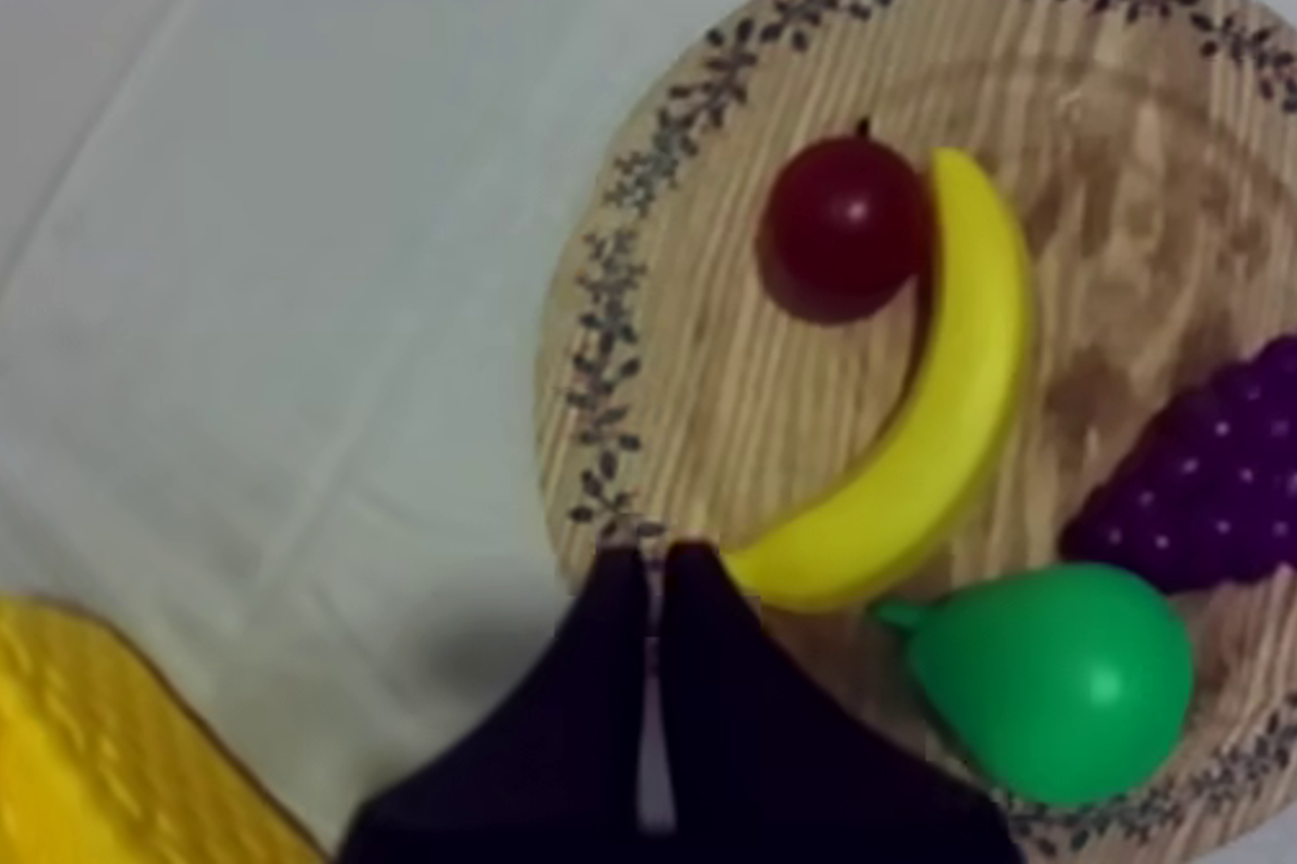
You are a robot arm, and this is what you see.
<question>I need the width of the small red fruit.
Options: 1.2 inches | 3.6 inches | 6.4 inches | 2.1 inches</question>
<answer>2.1 inches</answer>
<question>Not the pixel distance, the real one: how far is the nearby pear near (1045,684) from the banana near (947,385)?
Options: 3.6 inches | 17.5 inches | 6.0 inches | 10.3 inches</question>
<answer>3.6 inches</answer>
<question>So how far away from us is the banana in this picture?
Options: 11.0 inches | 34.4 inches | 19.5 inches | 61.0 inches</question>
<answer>11.0 inches</answer>
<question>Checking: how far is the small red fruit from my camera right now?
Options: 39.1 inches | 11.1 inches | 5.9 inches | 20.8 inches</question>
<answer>11.1 inches</answer>
